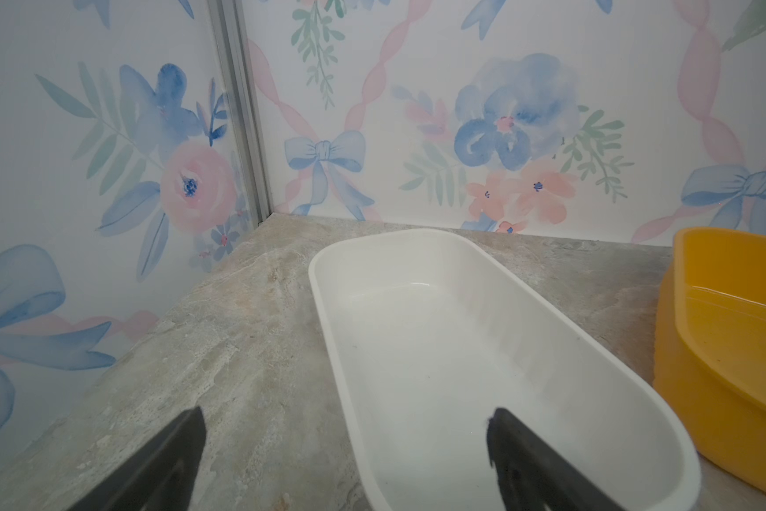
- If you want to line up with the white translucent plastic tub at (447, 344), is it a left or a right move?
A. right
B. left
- A. right
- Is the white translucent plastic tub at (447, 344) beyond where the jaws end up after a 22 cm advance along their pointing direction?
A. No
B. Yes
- A. No
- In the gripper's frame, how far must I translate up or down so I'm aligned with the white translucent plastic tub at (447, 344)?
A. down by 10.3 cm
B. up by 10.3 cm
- A. down by 10.3 cm
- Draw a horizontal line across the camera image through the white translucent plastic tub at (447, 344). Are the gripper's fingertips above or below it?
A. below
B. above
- A. below
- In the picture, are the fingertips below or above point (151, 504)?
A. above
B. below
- A. above
